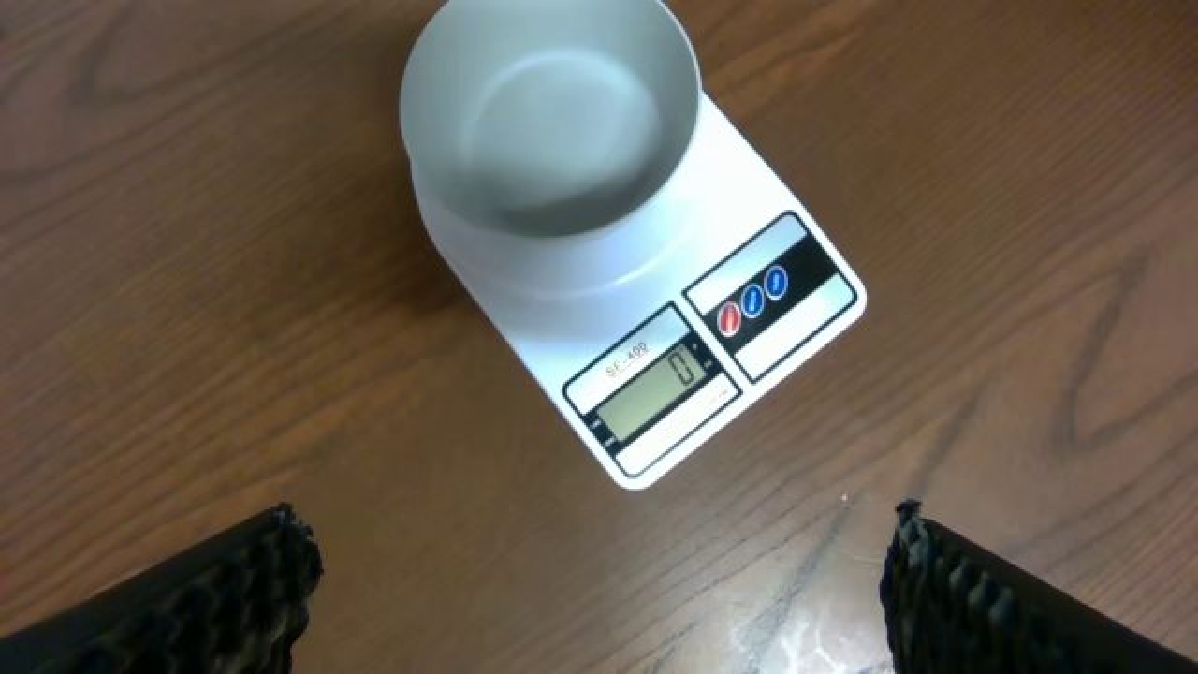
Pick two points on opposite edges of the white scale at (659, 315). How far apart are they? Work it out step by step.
Real size ~ 15.0 cm
Opposite edges: (512, 346), (759, 157)
Apparent size = sqrt((759 - 512)**2 + (346 - 157)**2) = 311 px
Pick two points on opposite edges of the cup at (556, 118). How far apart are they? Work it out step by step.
Real size ~ 11.6 cm
Opposite edges: (401, 118), (697, 118)
Apparent size = 697 - 401 = 296 px
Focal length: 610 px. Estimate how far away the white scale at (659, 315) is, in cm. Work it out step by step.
Depth = focal length * real size / apparent size = 610 * 15.0 / 311 = 29.4 cm
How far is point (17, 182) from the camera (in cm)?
33.3
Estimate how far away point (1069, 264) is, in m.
0.303
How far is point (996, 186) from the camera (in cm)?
31.1
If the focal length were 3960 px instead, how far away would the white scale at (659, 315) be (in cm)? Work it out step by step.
Depth = focal length * real size / apparent size = 3960 * 15.0 / 311 = 191.0 cm
